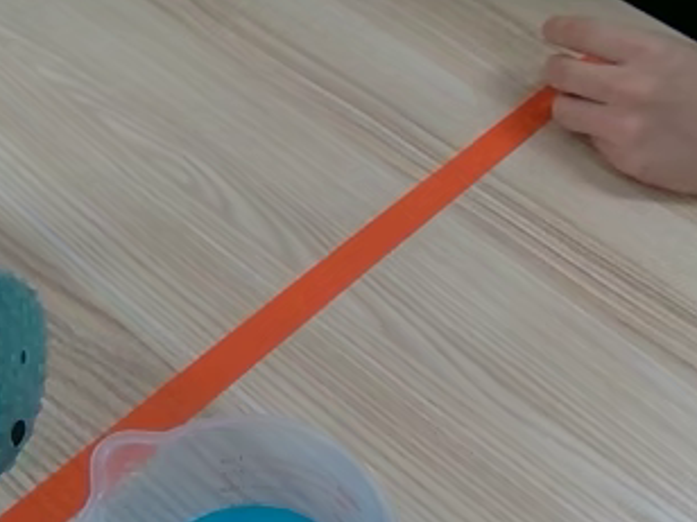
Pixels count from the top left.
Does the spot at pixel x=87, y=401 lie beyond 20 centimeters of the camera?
Yes.

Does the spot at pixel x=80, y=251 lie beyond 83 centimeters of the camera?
No.

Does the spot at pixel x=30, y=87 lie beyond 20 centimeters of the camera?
Yes.

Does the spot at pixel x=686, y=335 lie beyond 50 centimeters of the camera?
No.

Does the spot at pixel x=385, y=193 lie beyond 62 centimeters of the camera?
No.

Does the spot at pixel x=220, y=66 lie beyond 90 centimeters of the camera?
No.

